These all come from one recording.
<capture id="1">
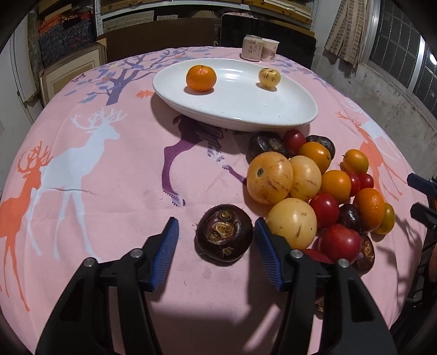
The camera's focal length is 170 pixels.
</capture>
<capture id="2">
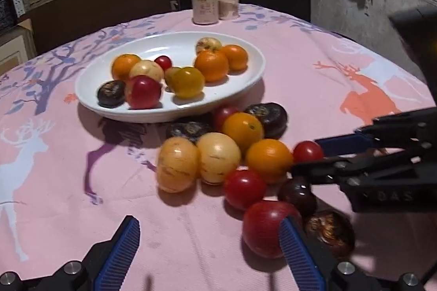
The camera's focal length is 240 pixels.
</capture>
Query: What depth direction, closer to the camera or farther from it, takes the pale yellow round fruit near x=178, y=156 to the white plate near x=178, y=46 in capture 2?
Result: farther
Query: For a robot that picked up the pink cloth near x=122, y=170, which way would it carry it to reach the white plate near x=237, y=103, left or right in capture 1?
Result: right
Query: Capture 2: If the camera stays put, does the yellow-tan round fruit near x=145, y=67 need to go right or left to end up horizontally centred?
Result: right
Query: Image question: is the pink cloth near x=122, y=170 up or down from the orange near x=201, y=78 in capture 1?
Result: down
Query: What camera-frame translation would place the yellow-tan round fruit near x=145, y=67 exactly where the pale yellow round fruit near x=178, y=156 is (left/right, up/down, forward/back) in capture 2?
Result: 5 cm right, 11 cm down, 10 cm back
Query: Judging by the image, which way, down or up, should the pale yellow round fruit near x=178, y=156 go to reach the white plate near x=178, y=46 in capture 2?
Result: up
